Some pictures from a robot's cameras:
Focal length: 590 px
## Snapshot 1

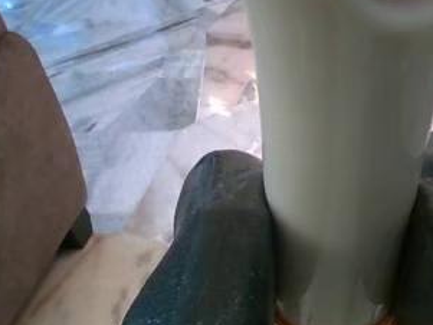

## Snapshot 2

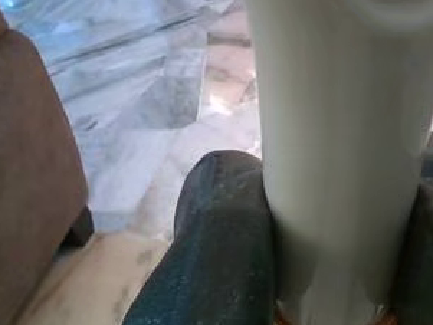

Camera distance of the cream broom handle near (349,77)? around 61 millimeters
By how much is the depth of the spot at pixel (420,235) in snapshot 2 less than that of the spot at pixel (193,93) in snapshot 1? 1479 millimeters
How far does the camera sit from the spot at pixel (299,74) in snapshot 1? around 64 millimeters
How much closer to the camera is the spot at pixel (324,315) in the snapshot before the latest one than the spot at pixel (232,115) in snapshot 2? 1339 millimeters
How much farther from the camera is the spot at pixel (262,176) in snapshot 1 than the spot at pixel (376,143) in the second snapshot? 21 millimeters
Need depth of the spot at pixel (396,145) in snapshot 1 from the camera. around 67 millimeters
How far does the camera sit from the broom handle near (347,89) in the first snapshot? around 62 millimeters
